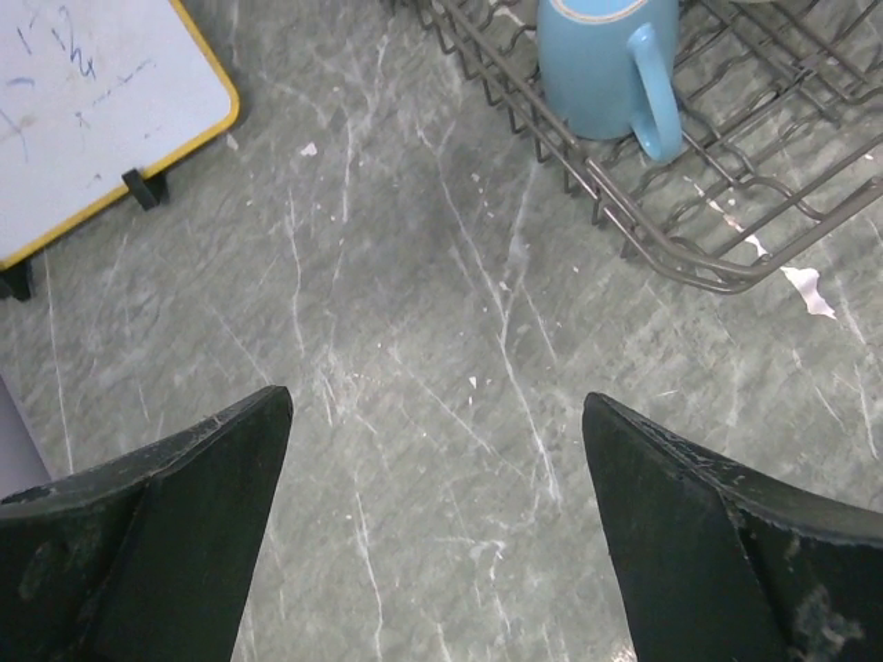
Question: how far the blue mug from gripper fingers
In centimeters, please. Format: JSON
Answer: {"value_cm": 22.8}

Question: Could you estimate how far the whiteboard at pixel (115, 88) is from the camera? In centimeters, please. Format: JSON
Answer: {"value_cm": 39.9}

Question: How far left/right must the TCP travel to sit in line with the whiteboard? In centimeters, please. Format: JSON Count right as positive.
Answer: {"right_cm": -24.8}

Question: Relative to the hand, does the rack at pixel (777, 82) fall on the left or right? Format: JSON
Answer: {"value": "right"}

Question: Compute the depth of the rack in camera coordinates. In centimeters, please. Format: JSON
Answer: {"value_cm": 34.3}

